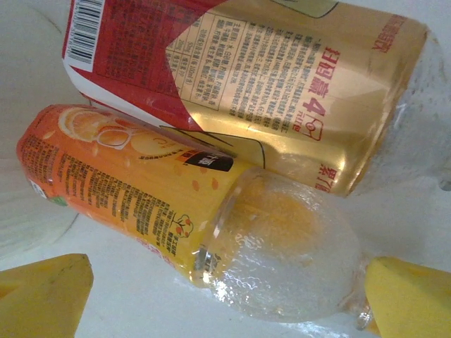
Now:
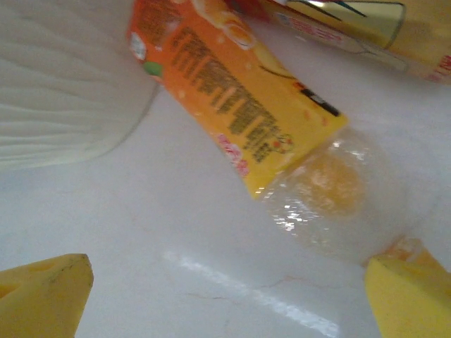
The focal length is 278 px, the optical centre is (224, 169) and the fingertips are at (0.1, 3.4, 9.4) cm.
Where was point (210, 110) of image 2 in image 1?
[116, 220]
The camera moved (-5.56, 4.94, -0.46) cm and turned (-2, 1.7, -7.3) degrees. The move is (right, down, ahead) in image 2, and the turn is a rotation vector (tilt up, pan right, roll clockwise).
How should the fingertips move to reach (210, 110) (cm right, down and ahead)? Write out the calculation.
Same point in image 1: (116, 220)
Lens distortion: small
Corrected for the turn = (116, 220) rotated by (2, -1.7, 7.3) degrees = (102, 196)
Shift in x = 102 - 210 = -108 px
Pixels from centre = 102 - 224 = -122 px
Depth = (focal length * move right - pixels from centre * move ahead) / shift = (278 * (-5.56) - (-122) * (-0.46)) / (-108) = (-1545.68 - 56.12) / (-108) = -1601.8 / (-108) = 14.8 cm
Right of the camera = (x - centre x) * depth / focal length = (210 - 224) * 14.8 / 278 = -0.7 cm
Down from the camera = (y - centre y) * depth / focal length = (110 - 169) * 14.8 / 278 = -3.1 cm
From the fingertips = (right, down, depth) - fingertips = (-0.7, -3.1, 14.8) - (0.1, 3.4, 9.4) = (-0.8, -6.5, 5.4) cm
If I closed now, would that point be between the fingertips? no
